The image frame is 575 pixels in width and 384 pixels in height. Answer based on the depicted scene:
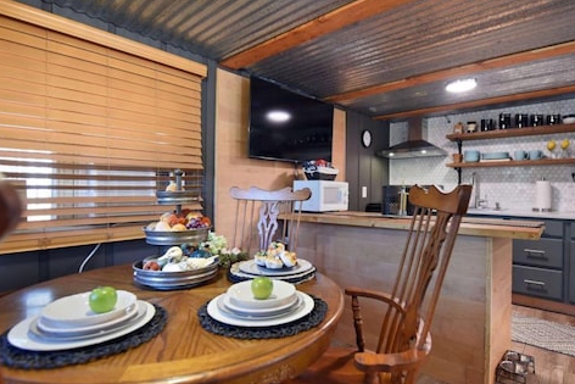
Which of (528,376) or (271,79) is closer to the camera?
(528,376)

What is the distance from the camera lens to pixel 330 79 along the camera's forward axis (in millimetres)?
3202

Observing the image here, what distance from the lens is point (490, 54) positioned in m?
2.52

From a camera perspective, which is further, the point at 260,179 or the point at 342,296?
the point at 260,179

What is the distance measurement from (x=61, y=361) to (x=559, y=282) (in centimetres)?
384

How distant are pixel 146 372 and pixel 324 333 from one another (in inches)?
17.9

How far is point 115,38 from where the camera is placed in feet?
7.05

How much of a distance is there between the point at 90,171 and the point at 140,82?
0.72 meters

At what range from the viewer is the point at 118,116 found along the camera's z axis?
221 centimetres

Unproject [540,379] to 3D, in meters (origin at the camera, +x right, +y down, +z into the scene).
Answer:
(1.57, 1.16, 1.90)

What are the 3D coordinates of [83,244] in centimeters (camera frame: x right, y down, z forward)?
(-129, 33, 206)

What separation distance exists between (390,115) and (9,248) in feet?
13.8

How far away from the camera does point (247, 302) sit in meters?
0.94

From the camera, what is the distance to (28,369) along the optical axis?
0.69 m

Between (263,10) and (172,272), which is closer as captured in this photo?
(172,272)

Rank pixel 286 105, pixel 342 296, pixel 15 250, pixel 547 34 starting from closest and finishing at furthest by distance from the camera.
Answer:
pixel 342 296, pixel 15 250, pixel 547 34, pixel 286 105

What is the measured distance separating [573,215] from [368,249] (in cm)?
232

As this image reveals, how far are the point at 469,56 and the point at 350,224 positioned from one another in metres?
1.72

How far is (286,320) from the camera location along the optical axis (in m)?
0.91

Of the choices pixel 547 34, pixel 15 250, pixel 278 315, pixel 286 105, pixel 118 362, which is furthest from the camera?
pixel 286 105

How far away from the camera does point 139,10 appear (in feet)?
6.86

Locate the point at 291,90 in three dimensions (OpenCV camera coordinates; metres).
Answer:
(0.05, -1.07, 3.36)

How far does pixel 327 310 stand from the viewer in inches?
40.3
